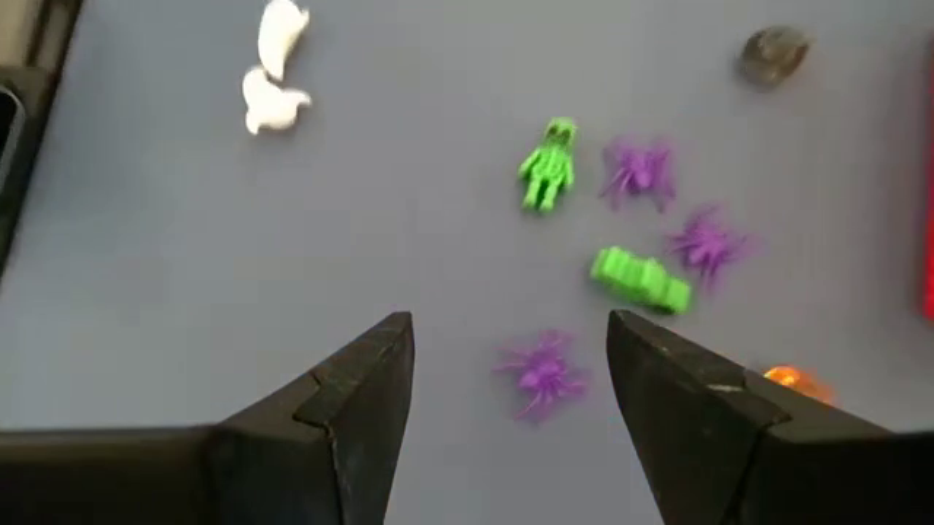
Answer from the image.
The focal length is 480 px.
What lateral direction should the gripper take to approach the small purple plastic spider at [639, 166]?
Right.
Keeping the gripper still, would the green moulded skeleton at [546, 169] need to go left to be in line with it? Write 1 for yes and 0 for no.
1
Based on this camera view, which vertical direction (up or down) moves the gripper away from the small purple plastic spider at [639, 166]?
Down.
